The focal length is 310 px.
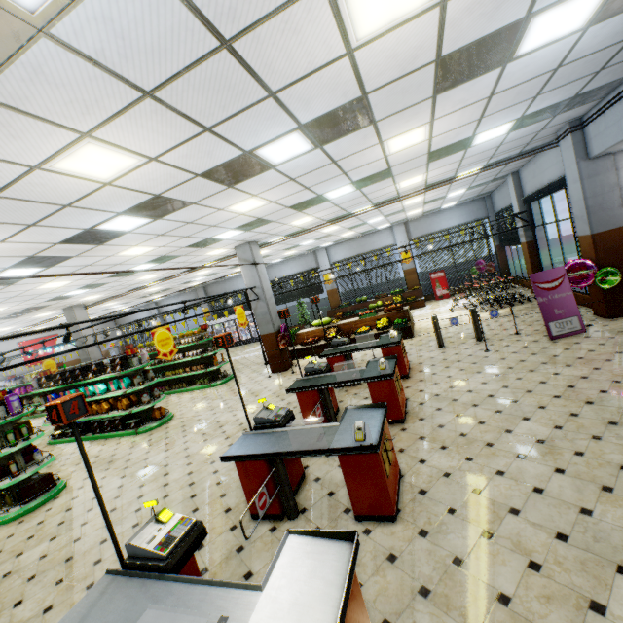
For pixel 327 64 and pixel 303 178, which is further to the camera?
pixel 303 178

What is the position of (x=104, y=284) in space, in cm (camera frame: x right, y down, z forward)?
(-789, -102, 1188)

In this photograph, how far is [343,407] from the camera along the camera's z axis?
7.15 meters

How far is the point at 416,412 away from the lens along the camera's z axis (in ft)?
19.7

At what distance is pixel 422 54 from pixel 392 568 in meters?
5.40

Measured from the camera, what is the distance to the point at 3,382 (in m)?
19.2

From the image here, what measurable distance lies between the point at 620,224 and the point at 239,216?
930 centimetres

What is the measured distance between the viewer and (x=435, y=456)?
4.57 metres

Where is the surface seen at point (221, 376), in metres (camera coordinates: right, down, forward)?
(-3.69, 2.65, 12.75)

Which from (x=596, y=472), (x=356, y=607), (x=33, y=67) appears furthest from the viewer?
(x=596, y=472)

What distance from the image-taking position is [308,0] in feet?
7.86

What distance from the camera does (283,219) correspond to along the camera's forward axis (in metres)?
9.41

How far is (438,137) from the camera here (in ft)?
20.2

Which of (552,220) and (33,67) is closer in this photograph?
(33,67)

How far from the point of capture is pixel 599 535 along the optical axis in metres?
2.84

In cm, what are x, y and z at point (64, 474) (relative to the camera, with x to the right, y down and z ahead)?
(-616, 407, 777)

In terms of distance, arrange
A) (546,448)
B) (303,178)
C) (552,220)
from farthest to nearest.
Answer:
(552,220), (303,178), (546,448)

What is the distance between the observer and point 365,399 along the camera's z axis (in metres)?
7.23

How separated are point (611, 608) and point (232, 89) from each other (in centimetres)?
544

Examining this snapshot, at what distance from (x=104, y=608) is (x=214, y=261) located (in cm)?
1136

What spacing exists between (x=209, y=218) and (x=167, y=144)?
138 inches

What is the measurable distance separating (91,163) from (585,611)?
20.8 feet

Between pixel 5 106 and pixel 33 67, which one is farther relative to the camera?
pixel 5 106
